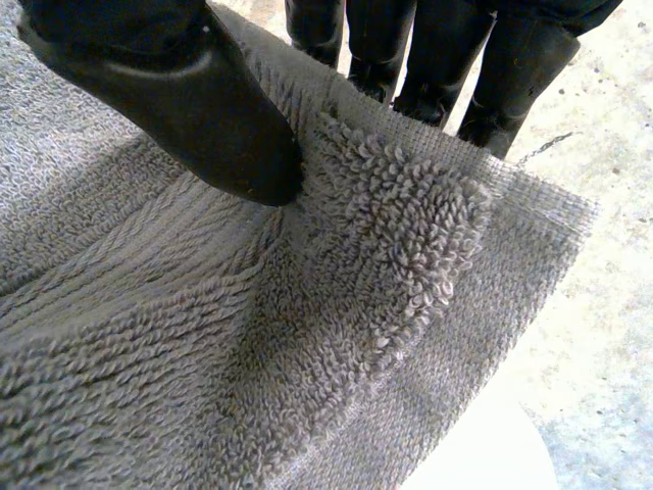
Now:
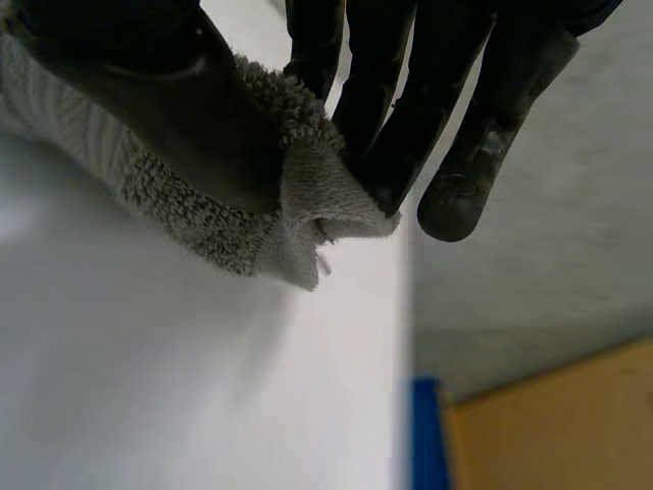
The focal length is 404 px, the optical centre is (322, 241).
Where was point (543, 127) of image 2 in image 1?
out of view
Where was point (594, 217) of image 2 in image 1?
out of view
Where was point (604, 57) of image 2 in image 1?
out of view
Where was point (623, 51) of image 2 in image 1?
out of view
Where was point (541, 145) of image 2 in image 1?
out of view
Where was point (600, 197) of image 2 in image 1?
out of view
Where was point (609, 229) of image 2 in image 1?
out of view
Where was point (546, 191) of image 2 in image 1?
out of view
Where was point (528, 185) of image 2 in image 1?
out of view
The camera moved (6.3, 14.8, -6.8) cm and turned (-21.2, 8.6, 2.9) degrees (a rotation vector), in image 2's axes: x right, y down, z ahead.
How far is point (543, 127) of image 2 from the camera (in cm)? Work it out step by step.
Same point in image 1: out of view, so can't triangulate
Depth by eye ≈ 80.8 cm
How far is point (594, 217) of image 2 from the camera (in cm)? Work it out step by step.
Same point in image 1: out of view, so can't triangulate
Depth by eye ≈ 91.2 cm
